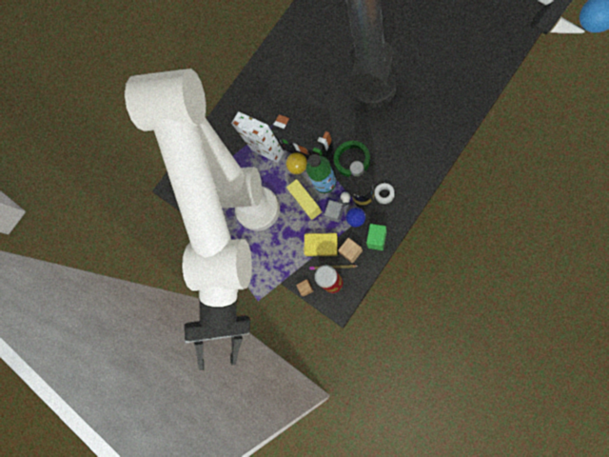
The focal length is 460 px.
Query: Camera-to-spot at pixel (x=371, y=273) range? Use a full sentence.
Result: The distance between the lens and the spot at pixel (x=371, y=273) is 121 cm.
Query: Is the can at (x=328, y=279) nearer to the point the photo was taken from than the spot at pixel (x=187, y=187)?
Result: no
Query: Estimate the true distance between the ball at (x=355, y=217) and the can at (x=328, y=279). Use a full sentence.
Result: Measured in 3D, the distance from the ball at (x=355, y=217) to the can at (x=328, y=279) is 20 cm.
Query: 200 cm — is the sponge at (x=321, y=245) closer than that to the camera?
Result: yes
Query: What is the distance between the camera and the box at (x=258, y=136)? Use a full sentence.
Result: The box at (x=258, y=136) lies at roughly 118 cm from the camera.
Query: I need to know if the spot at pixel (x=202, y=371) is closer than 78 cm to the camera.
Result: no
